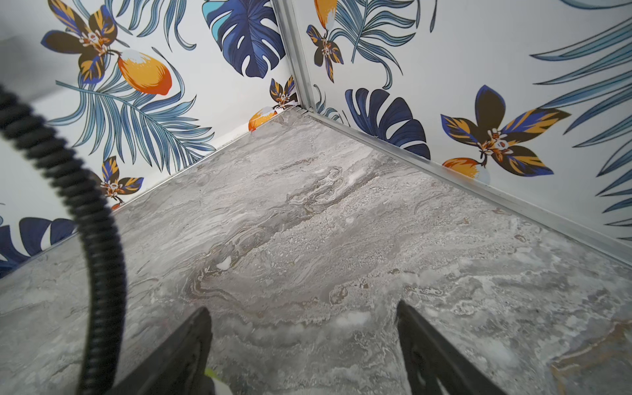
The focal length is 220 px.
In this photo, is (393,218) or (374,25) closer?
(393,218)

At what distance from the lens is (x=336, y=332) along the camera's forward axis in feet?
0.705

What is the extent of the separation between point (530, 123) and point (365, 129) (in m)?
0.274

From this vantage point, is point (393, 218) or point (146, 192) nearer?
point (393, 218)

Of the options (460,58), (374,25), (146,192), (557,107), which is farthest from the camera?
(146,192)

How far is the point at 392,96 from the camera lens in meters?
0.381

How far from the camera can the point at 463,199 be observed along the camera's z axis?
27.4cm

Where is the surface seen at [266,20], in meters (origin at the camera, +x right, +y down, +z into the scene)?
(-0.093, -0.376, 0.516)

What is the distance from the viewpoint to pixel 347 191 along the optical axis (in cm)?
34.3

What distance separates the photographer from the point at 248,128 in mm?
605

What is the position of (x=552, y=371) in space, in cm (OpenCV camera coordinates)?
(18.0, 12.1, 16.1)

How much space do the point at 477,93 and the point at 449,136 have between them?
69 millimetres

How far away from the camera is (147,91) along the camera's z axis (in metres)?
0.464

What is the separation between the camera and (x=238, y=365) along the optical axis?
21.8 centimetres

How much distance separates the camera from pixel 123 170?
505 mm

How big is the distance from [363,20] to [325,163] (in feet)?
0.725

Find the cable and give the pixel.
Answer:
[106, 246]

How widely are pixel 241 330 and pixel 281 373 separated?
62 millimetres
